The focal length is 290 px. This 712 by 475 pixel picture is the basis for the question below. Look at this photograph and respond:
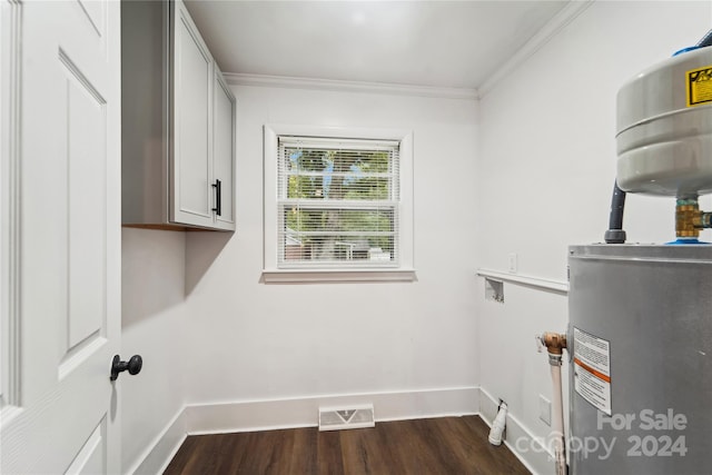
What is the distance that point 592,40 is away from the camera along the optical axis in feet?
4.28

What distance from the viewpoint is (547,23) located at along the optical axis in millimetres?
1507

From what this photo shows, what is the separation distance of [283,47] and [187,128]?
0.83m

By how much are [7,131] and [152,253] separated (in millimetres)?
1322

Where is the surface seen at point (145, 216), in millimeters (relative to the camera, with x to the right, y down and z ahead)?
(-863, -87, 1179)

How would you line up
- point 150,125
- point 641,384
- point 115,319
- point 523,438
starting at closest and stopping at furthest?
point 641,384 < point 115,319 < point 150,125 < point 523,438

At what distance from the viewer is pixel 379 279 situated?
2113 mm

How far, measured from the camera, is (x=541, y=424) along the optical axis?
5.13 feet

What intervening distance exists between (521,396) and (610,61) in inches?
69.6

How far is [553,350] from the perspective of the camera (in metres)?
0.75

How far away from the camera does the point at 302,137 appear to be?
2.09 metres

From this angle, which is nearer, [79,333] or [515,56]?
[79,333]

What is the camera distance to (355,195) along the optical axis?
2.17m

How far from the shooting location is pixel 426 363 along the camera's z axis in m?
2.13

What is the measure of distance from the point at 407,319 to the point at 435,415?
2.36 ft

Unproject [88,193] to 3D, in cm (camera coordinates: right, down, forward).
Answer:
(-60, -10, 65)

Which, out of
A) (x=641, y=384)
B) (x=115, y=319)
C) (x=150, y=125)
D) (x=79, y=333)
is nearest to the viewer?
(x=641, y=384)

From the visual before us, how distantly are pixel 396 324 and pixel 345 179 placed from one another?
1.14m

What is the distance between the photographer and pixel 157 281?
1.61 metres

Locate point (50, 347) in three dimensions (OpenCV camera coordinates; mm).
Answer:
(-533, 192, 503)

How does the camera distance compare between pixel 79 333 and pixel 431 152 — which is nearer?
pixel 79 333

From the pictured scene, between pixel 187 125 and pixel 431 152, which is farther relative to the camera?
pixel 431 152

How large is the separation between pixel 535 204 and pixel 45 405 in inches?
77.5
